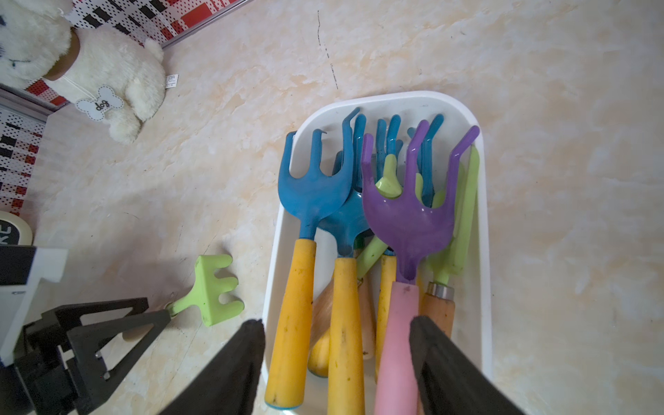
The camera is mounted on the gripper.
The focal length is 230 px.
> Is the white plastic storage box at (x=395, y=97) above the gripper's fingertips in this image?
Yes.
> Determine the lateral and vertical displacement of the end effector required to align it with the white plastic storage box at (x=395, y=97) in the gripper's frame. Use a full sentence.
Getting the TCP in line with the white plastic storage box at (x=395, y=97) takes 2.0 inches right and 3.0 inches up.
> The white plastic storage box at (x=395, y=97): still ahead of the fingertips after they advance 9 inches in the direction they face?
No.
